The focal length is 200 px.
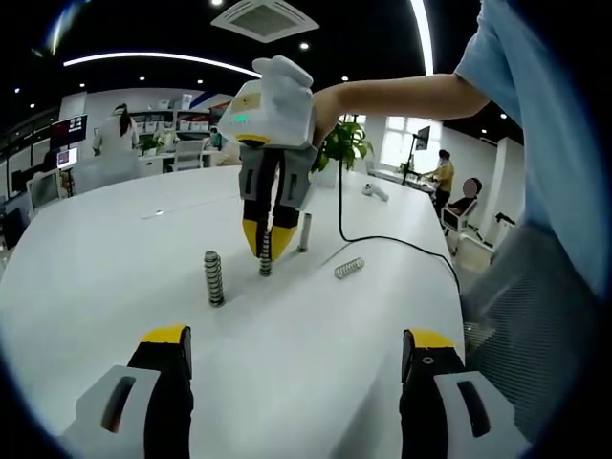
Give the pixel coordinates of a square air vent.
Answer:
(265, 17)

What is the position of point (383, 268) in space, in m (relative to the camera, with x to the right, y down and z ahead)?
(0.131, 0.048, 0.296)

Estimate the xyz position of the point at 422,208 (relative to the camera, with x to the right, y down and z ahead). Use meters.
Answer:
(0.574, -0.137, 0.823)

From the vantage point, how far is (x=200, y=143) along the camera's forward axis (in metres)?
2.563

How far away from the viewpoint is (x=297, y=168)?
0.617ft

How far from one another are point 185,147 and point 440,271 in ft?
10.398

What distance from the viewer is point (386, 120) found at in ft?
15.165

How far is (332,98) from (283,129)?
10.3 centimetres

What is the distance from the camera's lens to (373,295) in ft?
0.766

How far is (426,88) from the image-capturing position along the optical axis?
0.170m

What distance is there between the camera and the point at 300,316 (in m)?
0.191

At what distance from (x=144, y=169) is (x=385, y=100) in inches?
117.31

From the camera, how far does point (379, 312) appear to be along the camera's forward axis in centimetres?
20.5

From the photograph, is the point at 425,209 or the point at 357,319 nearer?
the point at 357,319

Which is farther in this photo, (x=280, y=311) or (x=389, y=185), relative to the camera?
(x=389, y=185)

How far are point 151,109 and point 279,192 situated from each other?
233.85 inches

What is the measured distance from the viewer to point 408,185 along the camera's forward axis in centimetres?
275.4

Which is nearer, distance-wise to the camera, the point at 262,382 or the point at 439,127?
the point at 262,382
